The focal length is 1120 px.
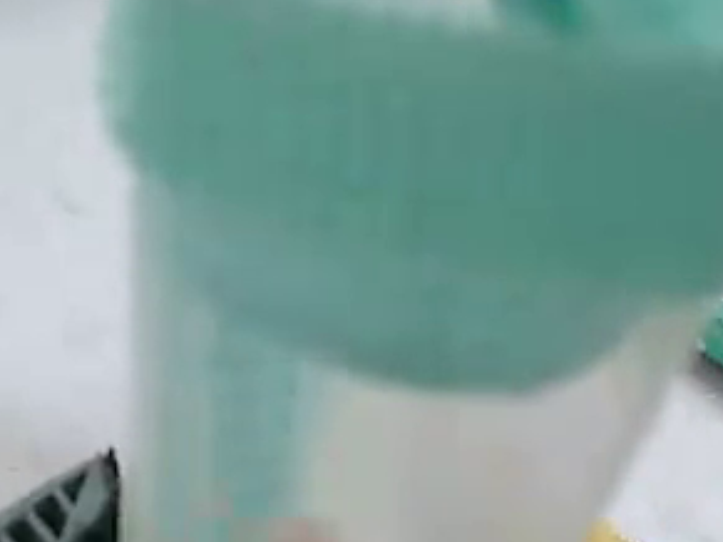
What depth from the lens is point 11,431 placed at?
0.28 m

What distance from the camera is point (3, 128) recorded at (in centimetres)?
37.4

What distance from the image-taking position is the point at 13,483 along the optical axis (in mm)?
274

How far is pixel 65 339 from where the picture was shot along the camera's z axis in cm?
31.1

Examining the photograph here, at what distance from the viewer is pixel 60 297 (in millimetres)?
322

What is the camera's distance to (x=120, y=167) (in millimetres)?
367

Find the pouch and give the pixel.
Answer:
(460, 205)

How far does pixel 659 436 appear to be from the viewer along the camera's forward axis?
0.32 meters

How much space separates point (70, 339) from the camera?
311 mm
